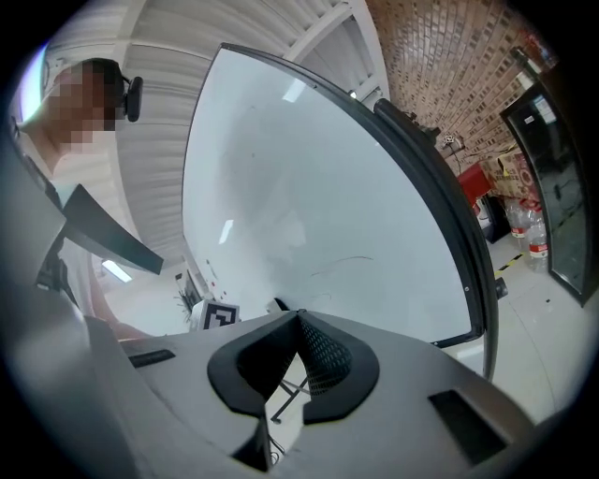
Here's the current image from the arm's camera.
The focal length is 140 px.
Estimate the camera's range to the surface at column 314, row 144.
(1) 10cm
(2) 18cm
2
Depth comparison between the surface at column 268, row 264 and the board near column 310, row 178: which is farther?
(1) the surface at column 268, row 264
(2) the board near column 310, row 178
1
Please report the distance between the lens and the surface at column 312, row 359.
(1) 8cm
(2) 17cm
1
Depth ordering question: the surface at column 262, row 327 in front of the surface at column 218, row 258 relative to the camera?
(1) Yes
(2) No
1
